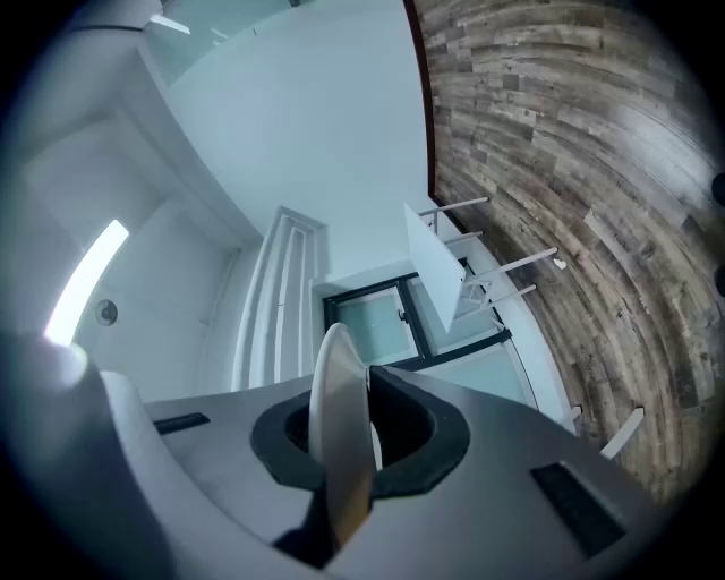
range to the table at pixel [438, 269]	36.3 inches
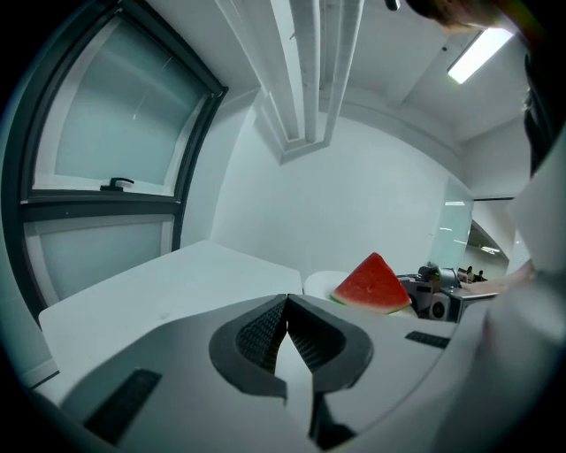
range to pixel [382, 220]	54.0 inches
